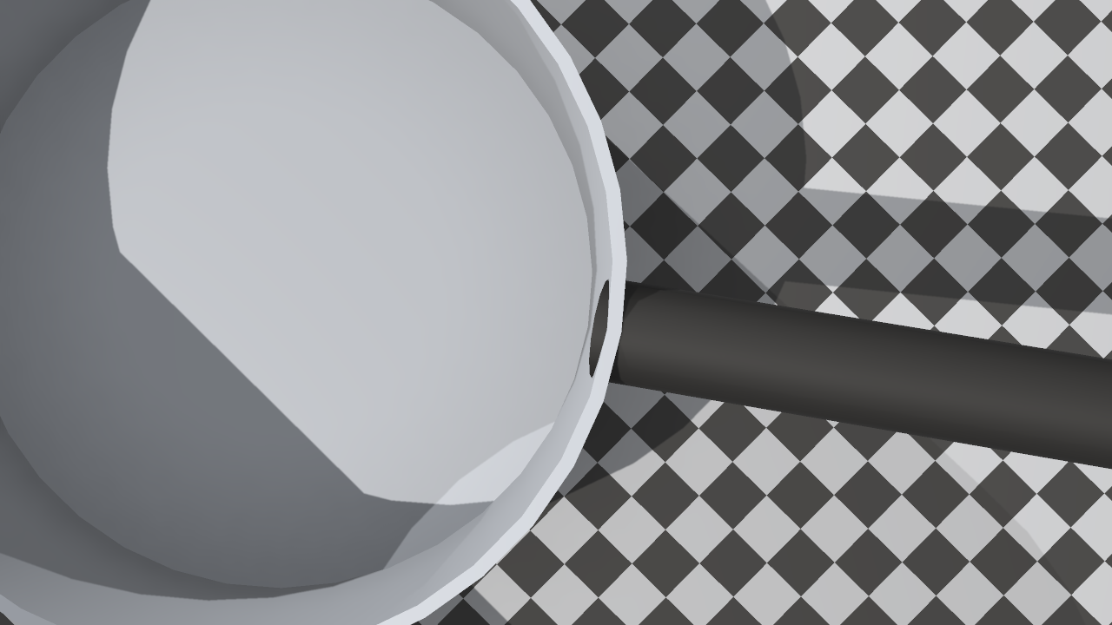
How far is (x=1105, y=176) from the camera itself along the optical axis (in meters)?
0.50

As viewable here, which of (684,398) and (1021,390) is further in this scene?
(684,398)

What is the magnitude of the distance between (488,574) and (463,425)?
0.04 meters

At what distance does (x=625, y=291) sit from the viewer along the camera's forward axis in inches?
16.21

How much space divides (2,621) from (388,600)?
0.12 m

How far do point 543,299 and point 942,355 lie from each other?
13.0 centimetres

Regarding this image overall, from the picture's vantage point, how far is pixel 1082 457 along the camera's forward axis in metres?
0.40

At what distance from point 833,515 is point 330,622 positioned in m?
0.14

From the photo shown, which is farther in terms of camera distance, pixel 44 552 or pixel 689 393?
pixel 44 552

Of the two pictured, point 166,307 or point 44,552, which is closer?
point 44,552

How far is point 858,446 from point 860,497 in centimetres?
1.3

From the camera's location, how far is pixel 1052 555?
1.646 ft

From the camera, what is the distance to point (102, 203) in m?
0.50

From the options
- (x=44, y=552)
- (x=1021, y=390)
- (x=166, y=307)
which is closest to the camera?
(x=1021, y=390)

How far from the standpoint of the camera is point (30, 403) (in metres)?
0.50

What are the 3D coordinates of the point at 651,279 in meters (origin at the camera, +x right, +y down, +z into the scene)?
(0.025, -0.008, 0.502)

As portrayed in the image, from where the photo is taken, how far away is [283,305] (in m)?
0.50

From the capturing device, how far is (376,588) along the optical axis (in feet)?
1.53

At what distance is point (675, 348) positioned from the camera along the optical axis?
405mm

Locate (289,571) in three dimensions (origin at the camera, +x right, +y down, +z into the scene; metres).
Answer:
(-0.067, 0.066, 0.498)

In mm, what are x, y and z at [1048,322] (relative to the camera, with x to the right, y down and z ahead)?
(126, 3, 502)

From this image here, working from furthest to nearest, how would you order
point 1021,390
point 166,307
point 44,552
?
point 166,307 > point 44,552 > point 1021,390

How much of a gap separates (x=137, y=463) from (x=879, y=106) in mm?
210
